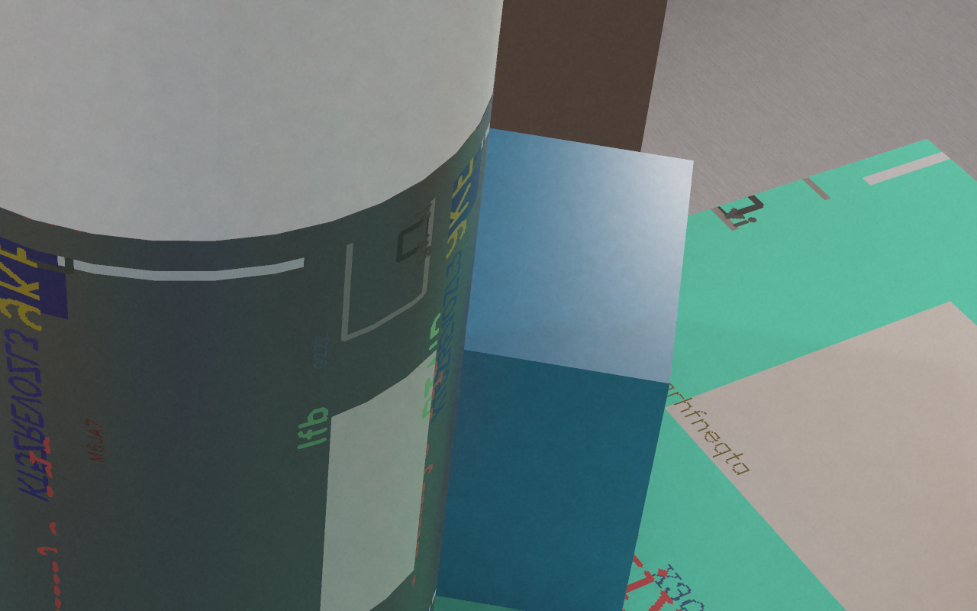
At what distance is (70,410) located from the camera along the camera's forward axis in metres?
0.237

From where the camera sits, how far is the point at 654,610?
1.255 ft

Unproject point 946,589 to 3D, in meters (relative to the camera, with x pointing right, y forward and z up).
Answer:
(0.089, 0.393, -0.055)

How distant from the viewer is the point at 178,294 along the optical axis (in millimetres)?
224

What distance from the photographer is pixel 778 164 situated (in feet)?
6.564

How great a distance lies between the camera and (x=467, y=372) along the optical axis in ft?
1.122

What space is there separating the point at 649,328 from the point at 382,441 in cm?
10.2

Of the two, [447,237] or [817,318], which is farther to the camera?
[817,318]

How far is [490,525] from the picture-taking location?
36.6 cm

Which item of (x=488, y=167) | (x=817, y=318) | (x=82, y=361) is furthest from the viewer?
(x=817, y=318)

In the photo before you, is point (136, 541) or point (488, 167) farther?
point (488, 167)

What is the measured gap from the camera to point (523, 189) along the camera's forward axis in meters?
0.373

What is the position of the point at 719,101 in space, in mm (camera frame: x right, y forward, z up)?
(236, 2072, 208)

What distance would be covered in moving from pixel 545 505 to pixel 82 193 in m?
0.162

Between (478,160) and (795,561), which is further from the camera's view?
(795,561)

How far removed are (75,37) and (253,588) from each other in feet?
0.281

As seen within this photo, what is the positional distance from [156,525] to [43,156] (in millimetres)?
55

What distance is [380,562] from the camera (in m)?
0.272

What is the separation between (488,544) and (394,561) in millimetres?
95

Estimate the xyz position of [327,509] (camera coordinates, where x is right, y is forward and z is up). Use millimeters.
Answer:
(-20, 255, -26)

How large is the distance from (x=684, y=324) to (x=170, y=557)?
0.212 meters

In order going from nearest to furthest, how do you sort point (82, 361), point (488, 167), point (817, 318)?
point (82, 361), point (488, 167), point (817, 318)

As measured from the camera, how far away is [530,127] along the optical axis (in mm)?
613
